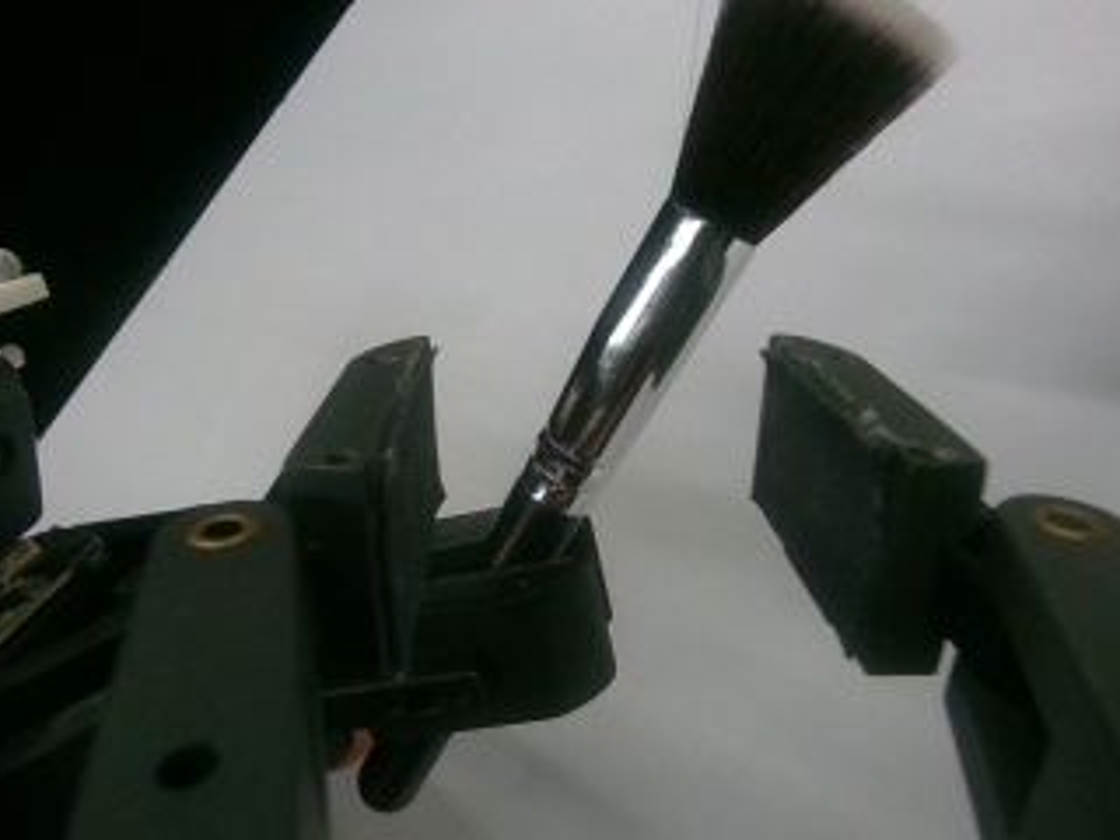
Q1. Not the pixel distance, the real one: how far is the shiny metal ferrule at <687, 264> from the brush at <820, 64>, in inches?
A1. They're about 1.1 in apart.

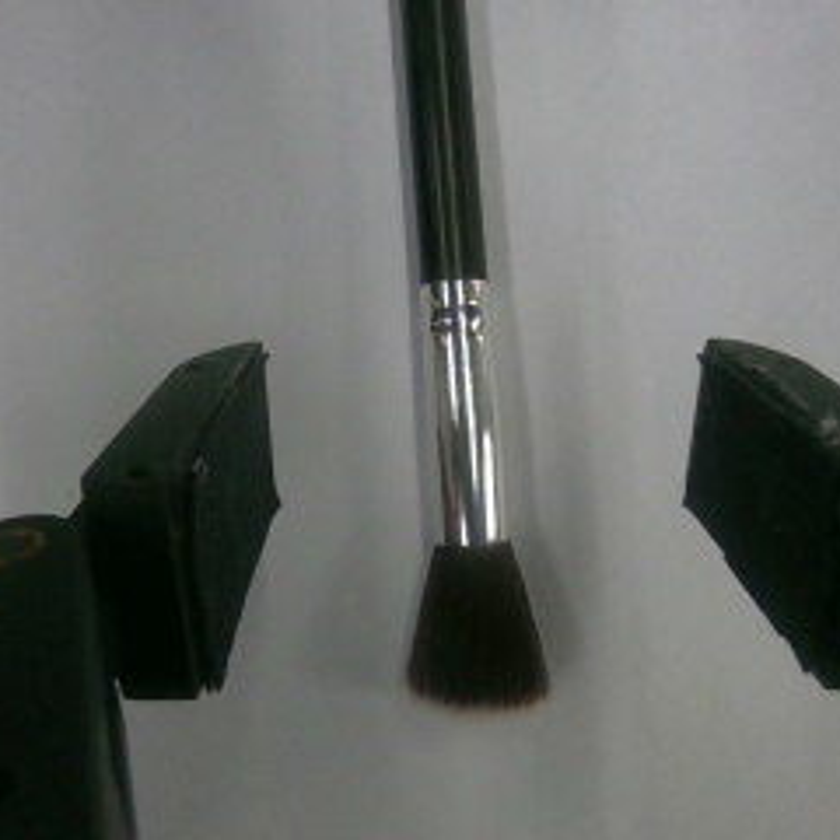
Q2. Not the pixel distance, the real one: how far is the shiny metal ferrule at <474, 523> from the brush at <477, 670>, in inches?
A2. They're about 1.0 in apart.

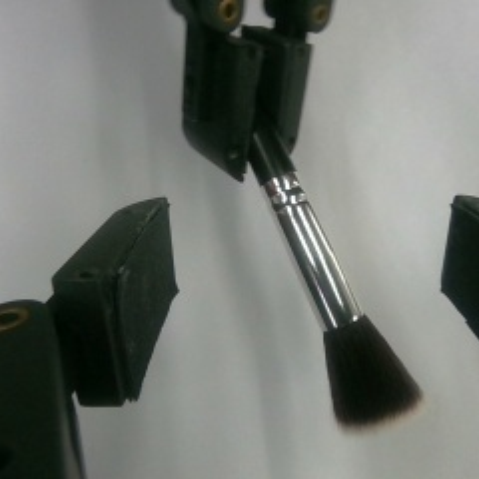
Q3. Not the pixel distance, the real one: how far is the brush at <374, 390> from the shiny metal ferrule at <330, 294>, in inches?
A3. They're about 1.1 in apart.

